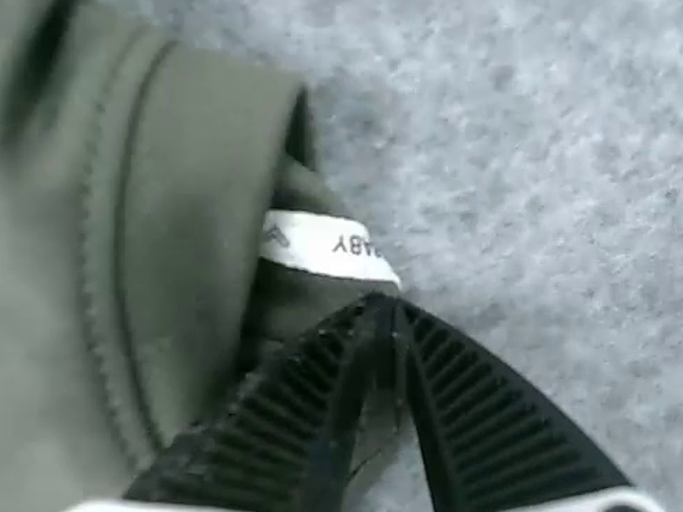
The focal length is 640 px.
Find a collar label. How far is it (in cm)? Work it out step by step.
Location: (322, 244)
Opposite edges: (328, 275), (339, 217)
Apparent size = sqrt((339 - 328)**2 + (275 - 217)**2) = 59 px
Real size ~ 1.1 cm
Distance = focal length * real size / apparent size = 640 * 1.1 / 59 = 11.9 cm
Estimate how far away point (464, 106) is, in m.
0.114
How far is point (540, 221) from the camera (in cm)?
12.3
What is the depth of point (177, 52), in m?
0.093
